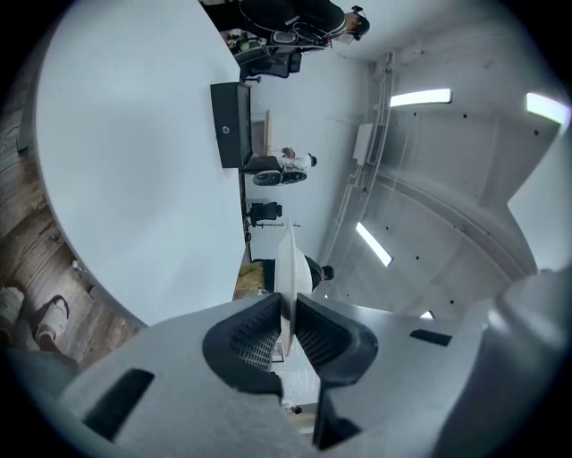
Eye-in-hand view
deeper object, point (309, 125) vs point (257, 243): point (257, 243)
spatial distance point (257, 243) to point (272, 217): 134 centimeters
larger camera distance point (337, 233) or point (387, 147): point (337, 233)
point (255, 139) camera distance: 280 centimeters
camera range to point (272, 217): 357 centimeters
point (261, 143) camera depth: 286 centimeters
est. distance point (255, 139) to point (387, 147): 310 centimeters
